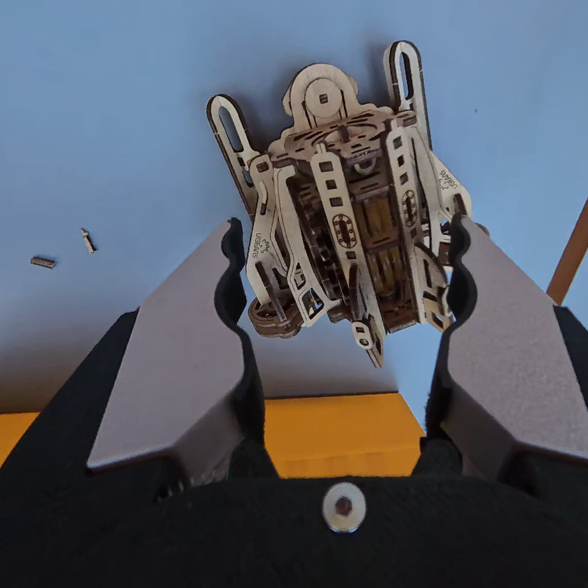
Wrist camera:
Q: Of the grey table @ 100,94 and the spot at pixel 317,89, which sits deeper in the scene?
A: The grey table @ 100,94 is the more distant one.
Q: Of the wooden model @ 339,213 and the spot at pixel 23,223, which sits deeper in the scene?
A: The spot at pixel 23,223 is the more distant one.
Q: Of the spot at pixel 547,133 and the yellow box @ 339,429, which sits deeper in the scene?
A: The yellow box @ 339,429 is the more distant one.
